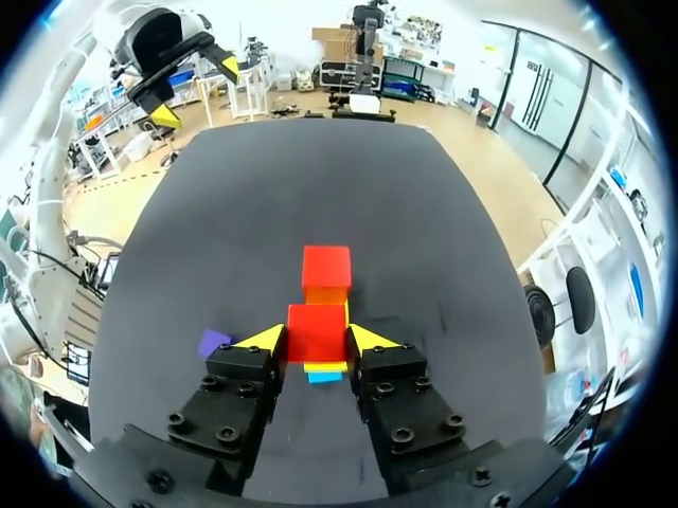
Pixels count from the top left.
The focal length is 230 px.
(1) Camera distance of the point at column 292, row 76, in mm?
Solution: 3092 mm.
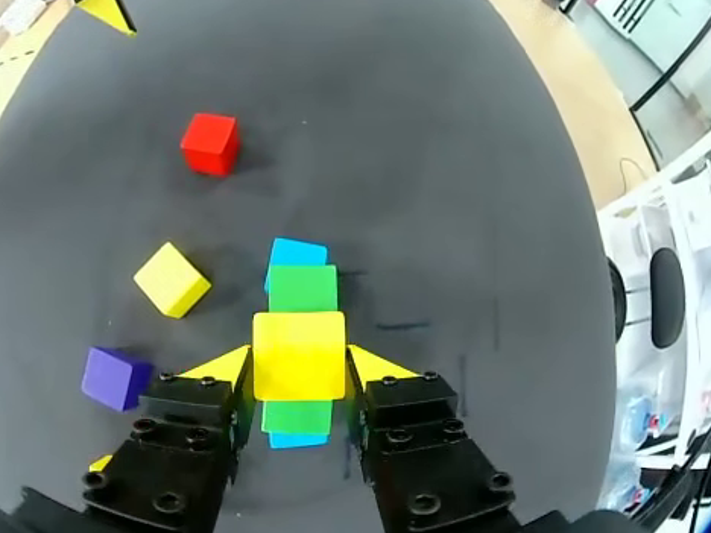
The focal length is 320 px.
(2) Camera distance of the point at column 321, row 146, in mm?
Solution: 227 mm.
